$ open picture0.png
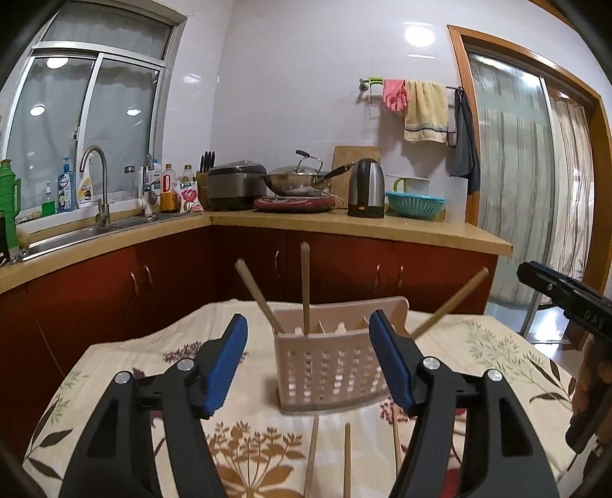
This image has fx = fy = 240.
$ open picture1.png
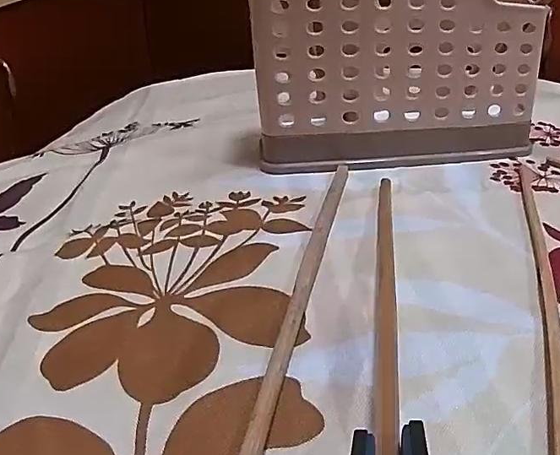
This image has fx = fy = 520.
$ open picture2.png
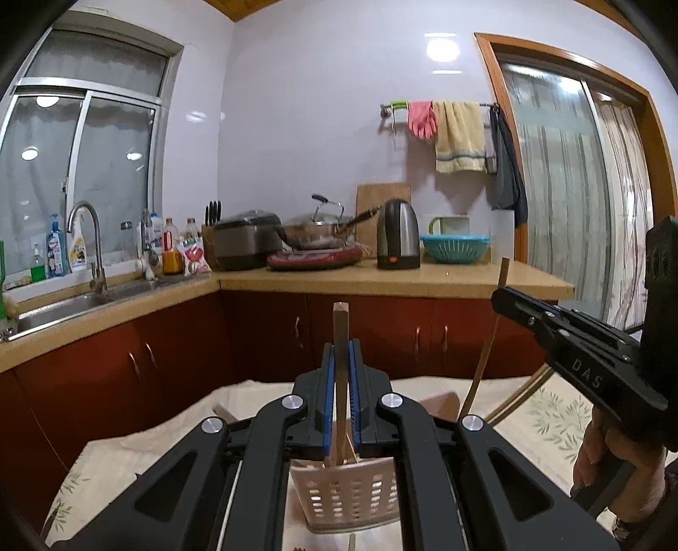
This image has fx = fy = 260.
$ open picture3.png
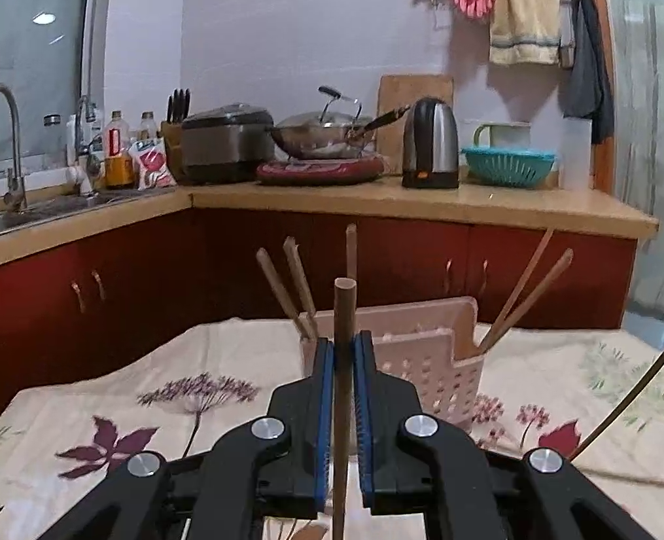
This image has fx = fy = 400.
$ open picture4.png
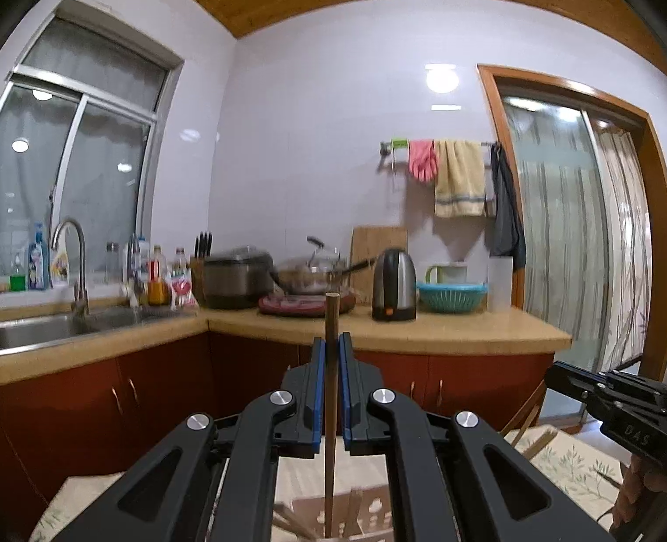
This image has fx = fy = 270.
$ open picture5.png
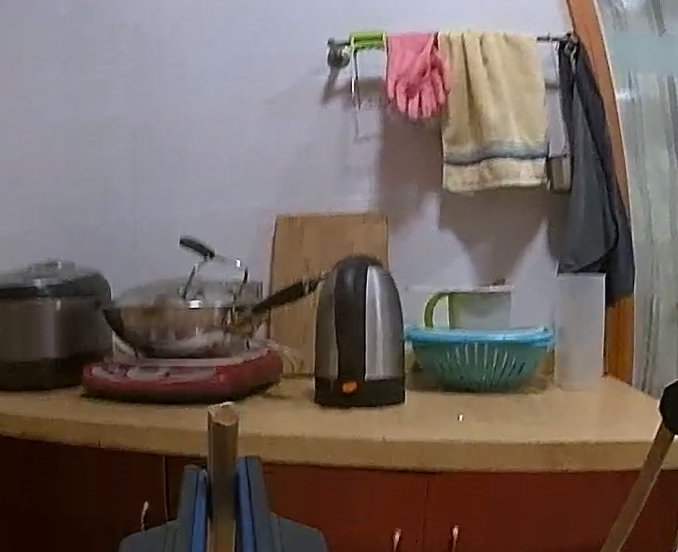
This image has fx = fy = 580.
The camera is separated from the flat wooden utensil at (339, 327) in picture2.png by 4.3 inches.
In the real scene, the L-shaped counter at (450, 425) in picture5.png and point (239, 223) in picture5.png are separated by 30.0 inches, point to point.
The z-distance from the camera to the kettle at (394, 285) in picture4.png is 31.3 inches.
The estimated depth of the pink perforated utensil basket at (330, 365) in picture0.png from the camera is 9.8 inches.
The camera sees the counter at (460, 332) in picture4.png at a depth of 26.0 inches.
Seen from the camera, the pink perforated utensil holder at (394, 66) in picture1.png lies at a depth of 11.4 inches.
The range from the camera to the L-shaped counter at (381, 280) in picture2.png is 27.0 inches.
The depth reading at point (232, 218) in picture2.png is 38.3 inches.
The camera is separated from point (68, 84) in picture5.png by 55.9 inches.
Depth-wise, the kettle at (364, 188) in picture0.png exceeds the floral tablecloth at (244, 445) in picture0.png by 23.5 inches.
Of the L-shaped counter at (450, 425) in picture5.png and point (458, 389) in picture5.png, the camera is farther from point (458, 389) in picture5.png.
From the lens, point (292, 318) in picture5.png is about 48.0 inches away.
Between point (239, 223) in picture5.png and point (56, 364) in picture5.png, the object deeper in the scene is point (239, 223) in picture5.png.
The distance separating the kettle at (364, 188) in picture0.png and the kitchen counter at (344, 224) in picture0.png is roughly 7.8 inches.
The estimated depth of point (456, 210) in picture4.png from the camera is 39.8 inches.
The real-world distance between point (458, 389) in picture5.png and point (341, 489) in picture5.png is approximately 15.3 inches.
